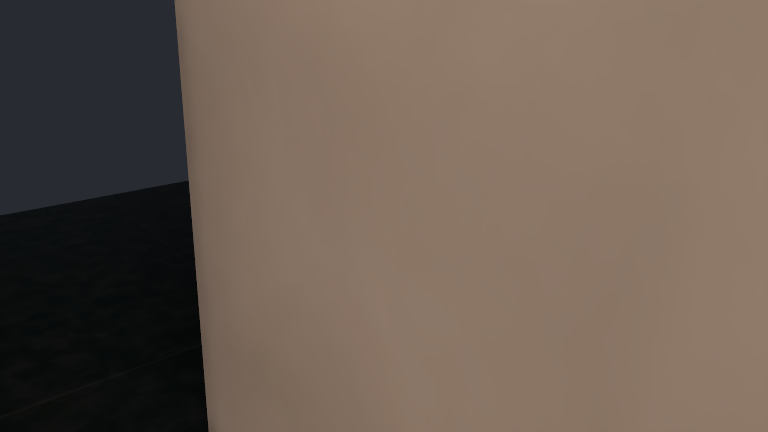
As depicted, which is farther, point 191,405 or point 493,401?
point 191,405

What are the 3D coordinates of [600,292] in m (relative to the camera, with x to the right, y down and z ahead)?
(0.124, 0.044, 0.348)

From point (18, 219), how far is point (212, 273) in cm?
117.7

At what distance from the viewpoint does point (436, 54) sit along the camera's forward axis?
405 mm

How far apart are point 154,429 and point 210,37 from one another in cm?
63.2

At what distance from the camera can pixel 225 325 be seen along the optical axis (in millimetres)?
791

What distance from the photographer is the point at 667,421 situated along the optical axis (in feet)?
1.092

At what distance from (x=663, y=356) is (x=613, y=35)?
17.2 cm

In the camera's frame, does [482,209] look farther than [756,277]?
Yes

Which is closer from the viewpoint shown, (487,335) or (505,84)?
(505,84)

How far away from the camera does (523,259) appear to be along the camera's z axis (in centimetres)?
38.6

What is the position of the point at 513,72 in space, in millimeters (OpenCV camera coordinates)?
(77, -86, 361)

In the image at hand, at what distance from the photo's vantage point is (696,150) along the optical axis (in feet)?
0.952

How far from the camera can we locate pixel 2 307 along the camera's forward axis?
125.4 cm

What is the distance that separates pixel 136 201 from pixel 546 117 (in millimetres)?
1699

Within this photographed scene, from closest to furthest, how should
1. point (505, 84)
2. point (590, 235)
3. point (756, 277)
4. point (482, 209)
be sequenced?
1. point (756, 277)
2. point (590, 235)
3. point (505, 84)
4. point (482, 209)

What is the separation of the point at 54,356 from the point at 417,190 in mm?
954

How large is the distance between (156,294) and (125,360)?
24.1 centimetres

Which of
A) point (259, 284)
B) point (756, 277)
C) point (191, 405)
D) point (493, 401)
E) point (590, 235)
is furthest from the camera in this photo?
point (191, 405)

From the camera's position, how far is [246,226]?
681 mm

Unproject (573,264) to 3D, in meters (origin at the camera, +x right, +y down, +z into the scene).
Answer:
(0.112, 0.029, 0.358)

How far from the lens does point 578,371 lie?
372mm

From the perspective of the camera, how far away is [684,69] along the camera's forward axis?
28.6 centimetres
